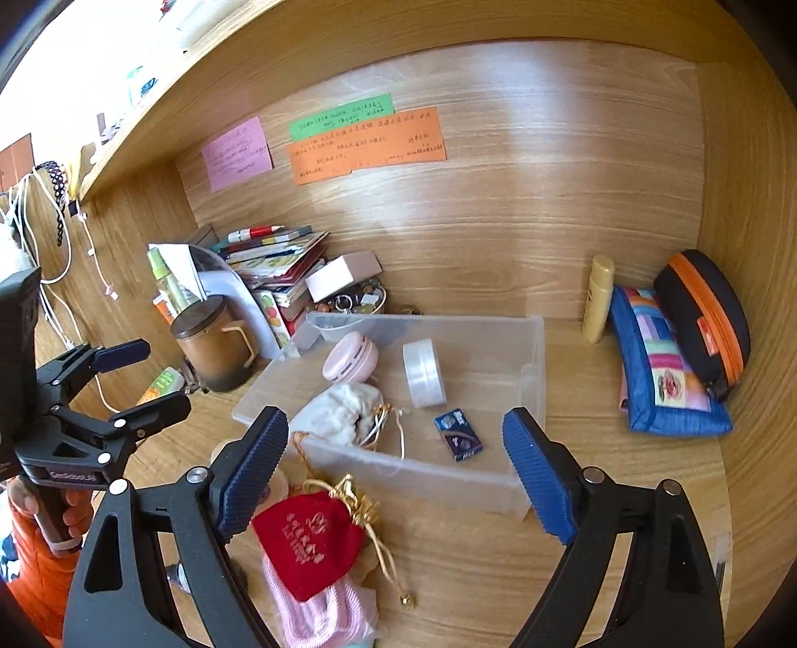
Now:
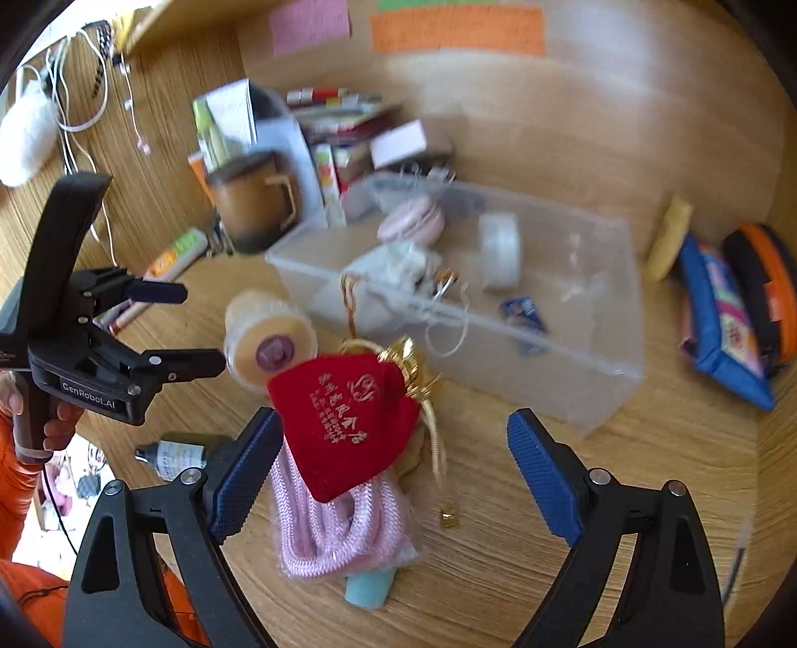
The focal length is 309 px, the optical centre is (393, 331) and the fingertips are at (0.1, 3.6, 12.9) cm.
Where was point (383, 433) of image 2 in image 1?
[336, 554]
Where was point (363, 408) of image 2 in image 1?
[319, 538]
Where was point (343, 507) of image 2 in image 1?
[320, 603]
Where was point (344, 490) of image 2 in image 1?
[315, 593]
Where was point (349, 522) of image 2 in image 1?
[325, 613]
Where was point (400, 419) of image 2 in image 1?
[348, 543]
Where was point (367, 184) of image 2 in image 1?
[310, 322]
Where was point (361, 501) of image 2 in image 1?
[330, 599]
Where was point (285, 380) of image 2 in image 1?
[263, 518]
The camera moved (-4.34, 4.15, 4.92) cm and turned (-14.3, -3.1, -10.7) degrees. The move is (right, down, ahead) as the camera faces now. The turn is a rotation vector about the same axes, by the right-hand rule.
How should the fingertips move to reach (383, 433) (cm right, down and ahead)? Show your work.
Same point in image 1: (336, 554)
Lens distortion: too large to triangulate
Depth ~ 13.6 cm
Right of the camera ~ -0.4 cm
Down from the camera ~ 4.7 cm
Offset = (right, down, depth) - fingertips = (-0.4, 4.7, 13.6) - (0.1, 3.6, 12.9) = (-0.5, 1.1, 0.7) cm
Would the fingertips close on that exact spot? maybe
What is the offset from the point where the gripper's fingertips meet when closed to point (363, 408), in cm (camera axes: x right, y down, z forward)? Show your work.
Same point in image 1: (319, 538)
Lens distortion: too large to triangulate
Depth ~ 13.9 cm
Right of the camera = (x - centre x) * depth / focal length = (363 - 393) * 13.9 / 309 = -1.3 cm
Down from the camera = (y - centre y) * depth / focal length = (408 - 331) * 13.9 / 309 = 3.5 cm
Offset = (right, down, depth) - fingertips = (-1.3, 3.5, 13.9) - (0.1, 3.6, 12.9) = (-1.4, -0.1, 1.0) cm
Would the fingertips close on that exact spot? maybe
